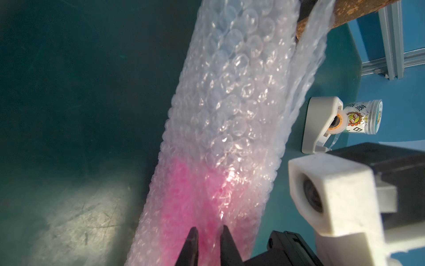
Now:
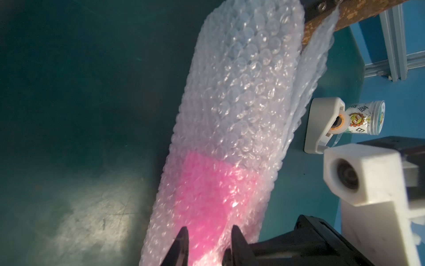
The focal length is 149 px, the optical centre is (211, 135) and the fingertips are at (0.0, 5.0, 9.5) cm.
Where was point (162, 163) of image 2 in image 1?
[151, 171]
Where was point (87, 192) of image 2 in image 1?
[65, 204]
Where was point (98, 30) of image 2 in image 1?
[74, 22]
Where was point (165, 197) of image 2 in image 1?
[153, 209]
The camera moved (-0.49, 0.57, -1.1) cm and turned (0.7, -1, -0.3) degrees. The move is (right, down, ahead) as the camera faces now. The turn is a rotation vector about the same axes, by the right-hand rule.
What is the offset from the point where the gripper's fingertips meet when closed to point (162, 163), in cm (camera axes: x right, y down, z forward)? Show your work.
Same point in image 1: (151, 171)
Lens distortion: small
With the camera's turn undone = (151, 171) rotated by (-0.7, 1, 0.3) degrees = (154, 172)
Parallax in y = 172 − 163 = 9 px, too small to triangulate
Estimated depth ≈ 15.8 cm
Right of the camera ≈ -5.2 cm
Down from the camera ≈ 2.8 cm
From the fingertips = (right, down, depth) − fingertips = (-5.2, 2.8, 15.8) − (0.0, 5.0, 9.5) = (-5.2, -2.2, 6.3) cm
Between the fingers? no
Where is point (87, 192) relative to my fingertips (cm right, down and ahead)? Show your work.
Same point in image 1: (65, 204)
Lens distortion: small
With the camera's turn undone = (65, 204) rotated by (-0.7, 1, 0.3) degrees = (69, 204)
Parallax in x = 69 − 87 = -18 px
Pixels from centre = 69 − 211 = -142 px
Depth = (focal length × move right − pixels from centre × move ahead) ÷ parallax = (149 × (-0.49) − (-142) × (-1.1)) ÷ (-18) = (-73.01 − 156.2) ÷ (-18) = -229.21 ÷ (-18) = 12.7 cm
Right of the camera ≈ -10.6 cm
Down from the camera ≈ 4.5 cm
From the fingertips = (right, down, depth) − fingertips = (-10.6, 4.5, 12.7) − (0.0, 5.0, 9.5) = (-10.6, -0.5, 3.2) cm
Between the fingers? no
